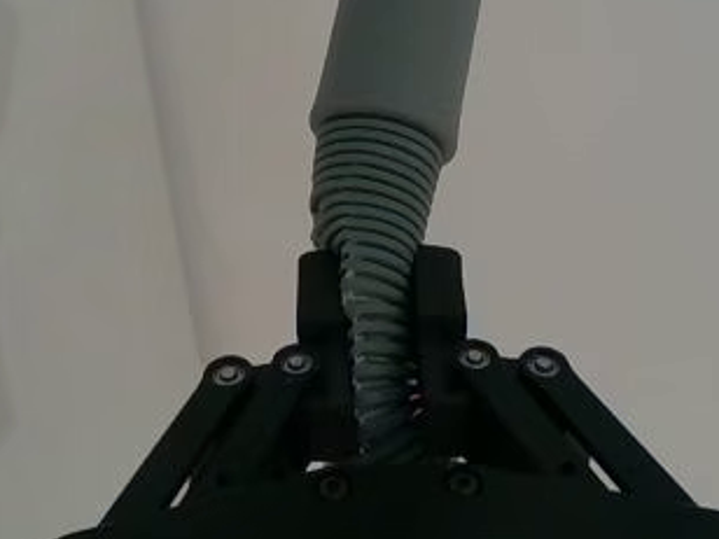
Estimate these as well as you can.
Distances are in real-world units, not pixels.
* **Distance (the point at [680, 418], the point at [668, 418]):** 0.5cm.
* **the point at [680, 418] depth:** 41.1cm.
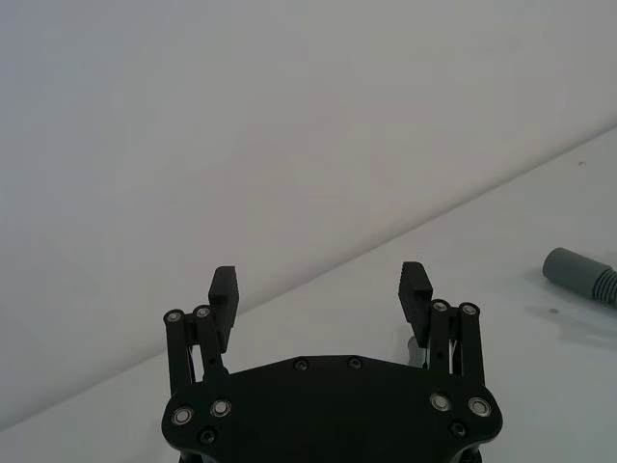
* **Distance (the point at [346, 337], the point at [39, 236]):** 24.5cm.
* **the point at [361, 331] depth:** 29.7cm.
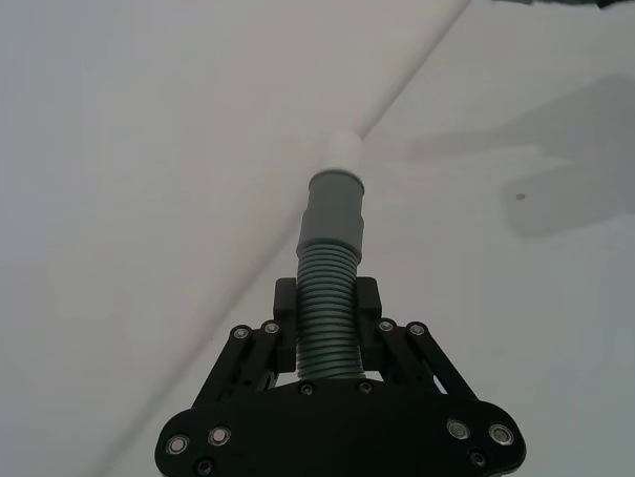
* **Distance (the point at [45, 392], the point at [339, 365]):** 29.8cm.
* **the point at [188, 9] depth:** 31.4cm.
